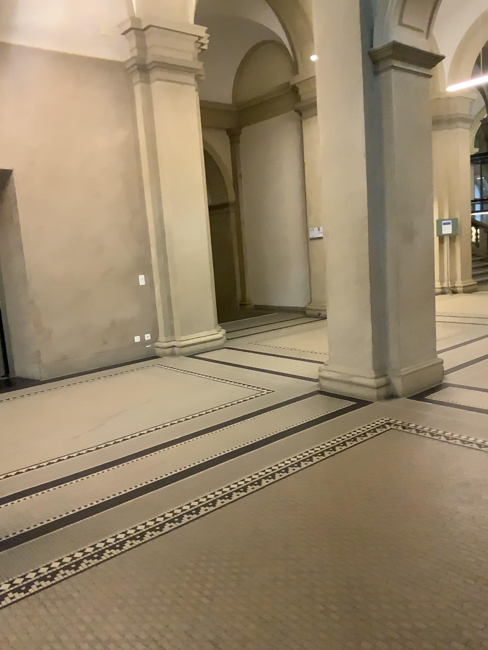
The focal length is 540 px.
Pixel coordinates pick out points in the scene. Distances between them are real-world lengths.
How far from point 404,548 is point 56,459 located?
8.90 feet

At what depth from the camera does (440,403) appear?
15.5 feet

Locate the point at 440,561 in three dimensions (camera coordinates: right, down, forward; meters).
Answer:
(0.93, 1.15, 2.55)

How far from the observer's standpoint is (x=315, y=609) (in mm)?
2279

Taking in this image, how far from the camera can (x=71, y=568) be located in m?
2.71

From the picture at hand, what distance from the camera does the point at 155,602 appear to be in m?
2.40

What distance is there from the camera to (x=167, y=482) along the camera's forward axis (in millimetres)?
3656

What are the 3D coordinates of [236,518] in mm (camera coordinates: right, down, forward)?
(-37, 1151, 3100)

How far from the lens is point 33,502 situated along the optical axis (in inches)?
136

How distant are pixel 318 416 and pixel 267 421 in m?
0.45

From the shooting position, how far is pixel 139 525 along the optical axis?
3096 mm

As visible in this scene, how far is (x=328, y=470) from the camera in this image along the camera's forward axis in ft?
12.0

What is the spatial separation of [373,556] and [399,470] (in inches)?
40.5

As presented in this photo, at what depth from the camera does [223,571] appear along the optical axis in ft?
8.49

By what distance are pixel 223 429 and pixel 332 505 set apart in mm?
1665

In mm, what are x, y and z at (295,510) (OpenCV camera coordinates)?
(302, 1120, 3137)
